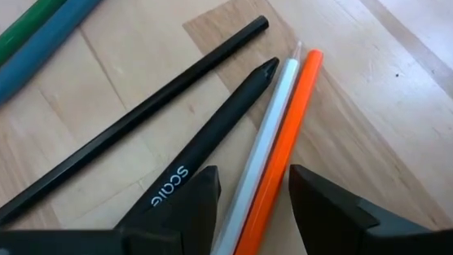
the green pencil near x=16, y=27 offset from fingertips along pointing direction: 21 millimetres
TCP vertical move in camera frame for the thinner black stick near x=127, y=120: up
the pale grey-white stick near x=260, y=158 horizontal offset from tool tip: right by 3 millimetres
the teal-blue pen approach depth from fingertips: 20 millimetres
offset from gripper axis to the orange-red pencil near x=277, y=158: right by 10 millimetres / up by 10 millimetres
fingertip-to-teal-blue pen lateral offset: left by 87 millimetres
